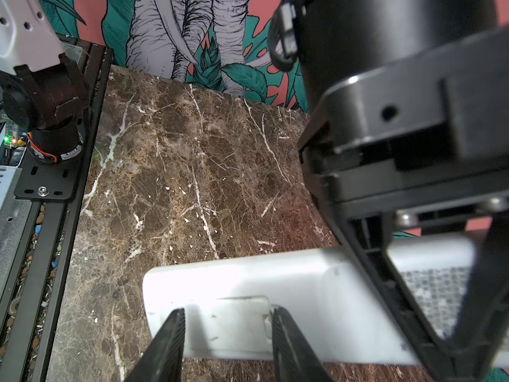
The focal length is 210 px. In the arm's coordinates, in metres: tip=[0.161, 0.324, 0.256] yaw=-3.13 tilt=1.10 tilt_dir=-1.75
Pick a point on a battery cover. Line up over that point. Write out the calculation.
Battery cover: pixel (230, 324)
Spot straight below the gripper: (214, 323)
Error right in the image ≈ 0.008 m
Error up in the image ≈ -0.001 m
Image right, in the arm's axes = (cos(yaw), sin(yaw)) = (cos(-3.13), sin(-3.13)) = (-1.000, -0.012)
Image up, in the arm's axes = (-sin(yaw), cos(yaw)) = (0.012, -1.000)
Move = error right × image right + error up × image up = 0.008 × (-1.000, -0.012) + (-0.001) × (0.012, -1.000) = (-0.008, 0.001) m
New position = tip + move = (0.161, 0.324) + (-0.008, 0.001) = (0.153, 0.325) m
Distance to move = √((-0.008)² + 0.001²) = 0.008 m
Already lined up (within 0.02 m)? 0.008 < 0.02, so yes
